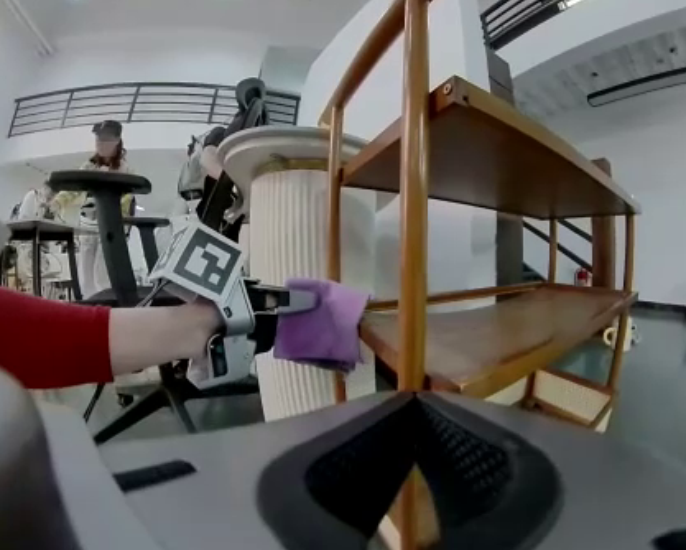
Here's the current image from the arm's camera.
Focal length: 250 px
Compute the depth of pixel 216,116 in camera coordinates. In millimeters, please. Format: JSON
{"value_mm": 3557}

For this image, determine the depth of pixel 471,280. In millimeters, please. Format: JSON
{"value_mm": 554}

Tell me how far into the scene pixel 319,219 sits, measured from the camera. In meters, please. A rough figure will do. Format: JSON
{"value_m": 0.43}

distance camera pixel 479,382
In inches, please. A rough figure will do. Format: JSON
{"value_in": 6}

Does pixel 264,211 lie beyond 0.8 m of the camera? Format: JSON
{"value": false}

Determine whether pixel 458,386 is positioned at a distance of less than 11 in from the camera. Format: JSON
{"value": true}

